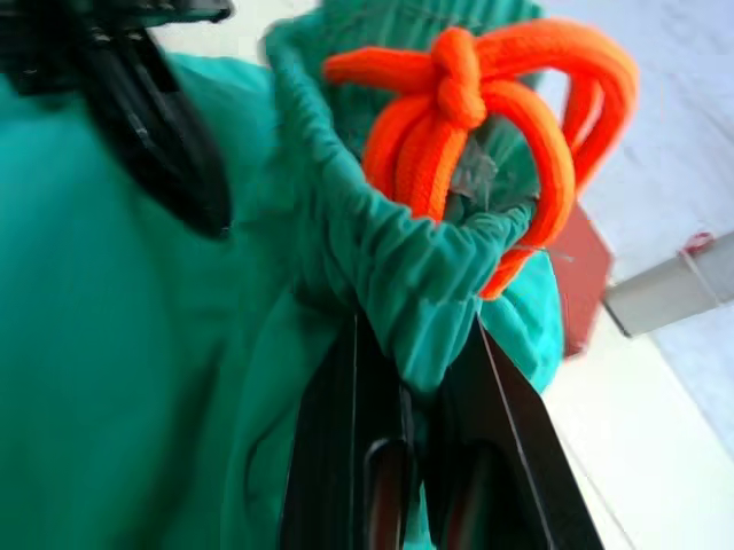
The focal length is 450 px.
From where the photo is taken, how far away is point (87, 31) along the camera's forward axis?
15.5cm

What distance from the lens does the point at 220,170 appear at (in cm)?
16.9

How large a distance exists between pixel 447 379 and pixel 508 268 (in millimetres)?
31

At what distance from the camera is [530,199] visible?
8.3cm

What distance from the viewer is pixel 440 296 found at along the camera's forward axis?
2.41 inches

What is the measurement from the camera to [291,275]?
10.8 centimetres

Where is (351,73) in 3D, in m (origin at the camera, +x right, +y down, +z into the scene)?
(-0.003, -0.037, 0.086)

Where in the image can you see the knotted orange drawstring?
(482,115)

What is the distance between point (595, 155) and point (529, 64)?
2.7 centimetres

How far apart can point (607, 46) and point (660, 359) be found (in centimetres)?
54.4

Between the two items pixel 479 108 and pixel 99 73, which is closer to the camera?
pixel 479 108

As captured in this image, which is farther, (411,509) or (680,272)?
(680,272)

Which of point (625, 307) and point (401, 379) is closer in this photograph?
point (401, 379)

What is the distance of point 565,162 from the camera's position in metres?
0.075

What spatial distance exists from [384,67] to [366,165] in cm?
1.9

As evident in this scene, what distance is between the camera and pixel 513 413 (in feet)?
0.197

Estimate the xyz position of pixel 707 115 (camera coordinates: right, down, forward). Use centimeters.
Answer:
(40.4, -18.2, 52.8)

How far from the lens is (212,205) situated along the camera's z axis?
15.9cm
